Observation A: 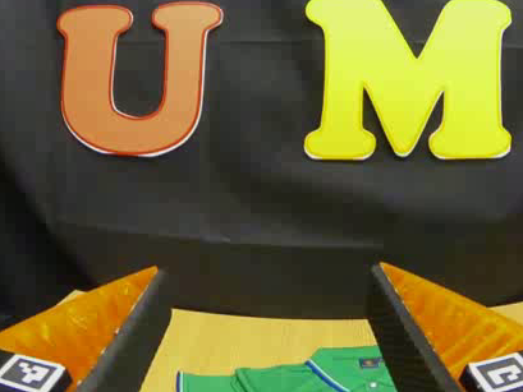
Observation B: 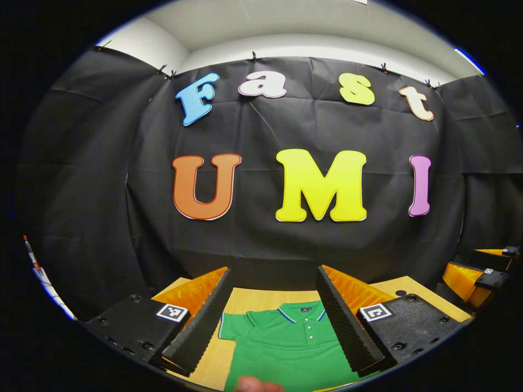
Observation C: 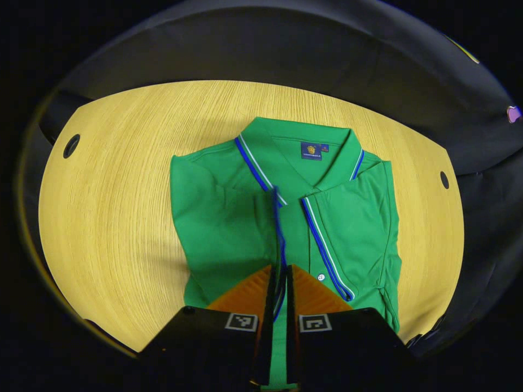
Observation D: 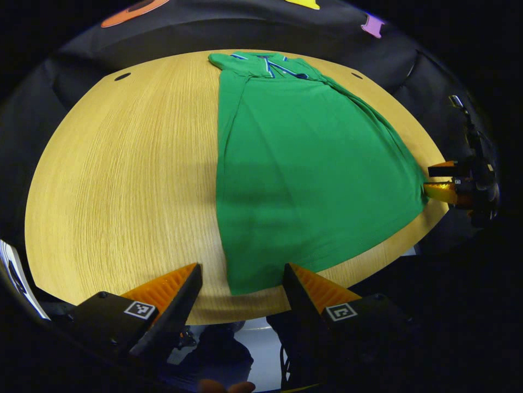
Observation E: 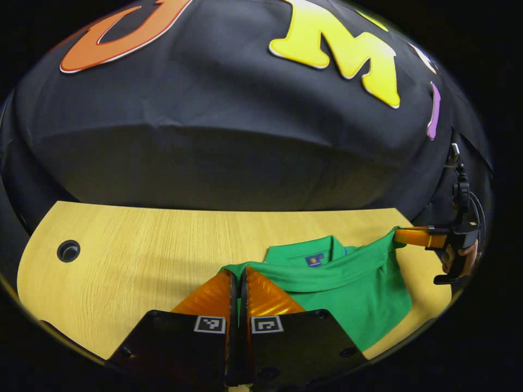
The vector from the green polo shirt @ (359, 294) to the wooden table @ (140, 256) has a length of 34 centimeters.
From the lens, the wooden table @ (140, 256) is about 19 centimeters away.
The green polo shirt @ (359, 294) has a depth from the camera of 20 centimeters.
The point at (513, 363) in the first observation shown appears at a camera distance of 7 centimeters.
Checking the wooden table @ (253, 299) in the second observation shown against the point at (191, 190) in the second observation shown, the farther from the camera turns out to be the point at (191, 190) in the second observation shown.
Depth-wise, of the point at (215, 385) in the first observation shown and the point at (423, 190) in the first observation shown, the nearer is the point at (215, 385) in the first observation shown.
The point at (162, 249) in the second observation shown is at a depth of 65 centimeters.
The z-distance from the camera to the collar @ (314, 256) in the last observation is 28 centimeters.
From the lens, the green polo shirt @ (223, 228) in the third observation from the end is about 16 centimeters away.
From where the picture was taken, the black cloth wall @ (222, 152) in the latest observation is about 24 centimeters away.
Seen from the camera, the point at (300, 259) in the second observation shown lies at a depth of 58 centimeters.
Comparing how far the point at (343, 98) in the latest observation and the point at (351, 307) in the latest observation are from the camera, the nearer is the point at (351, 307) in the latest observation.
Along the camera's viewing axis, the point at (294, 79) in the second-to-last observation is 25 centimeters out.
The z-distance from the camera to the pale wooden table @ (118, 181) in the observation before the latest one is 14 centimeters.
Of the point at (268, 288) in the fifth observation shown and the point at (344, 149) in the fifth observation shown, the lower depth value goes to the point at (268, 288) in the fifth observation shown.
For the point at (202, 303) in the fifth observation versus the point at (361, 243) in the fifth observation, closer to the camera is the point at (202, 303) in the fifth observation.
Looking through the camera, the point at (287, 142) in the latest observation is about 26 centimeters away.
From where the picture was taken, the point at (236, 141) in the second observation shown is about 64 centimeters away.
